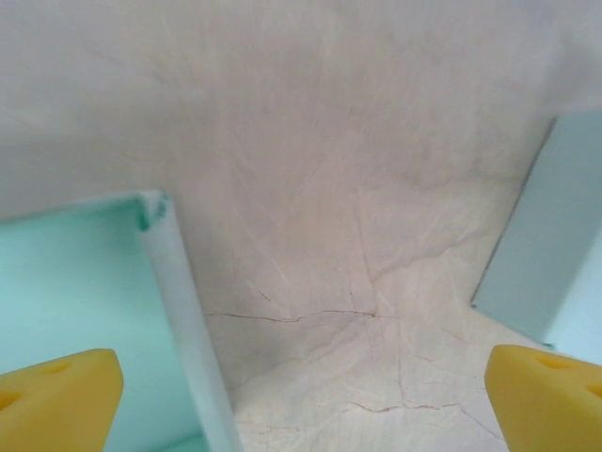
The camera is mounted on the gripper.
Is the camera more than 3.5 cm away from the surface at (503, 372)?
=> yes
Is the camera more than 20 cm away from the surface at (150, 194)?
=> no
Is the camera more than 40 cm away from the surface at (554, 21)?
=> no
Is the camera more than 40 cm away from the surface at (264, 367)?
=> no
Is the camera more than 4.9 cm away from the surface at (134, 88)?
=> yes
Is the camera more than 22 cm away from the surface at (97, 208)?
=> no
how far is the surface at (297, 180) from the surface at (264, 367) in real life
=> 7.9 cm
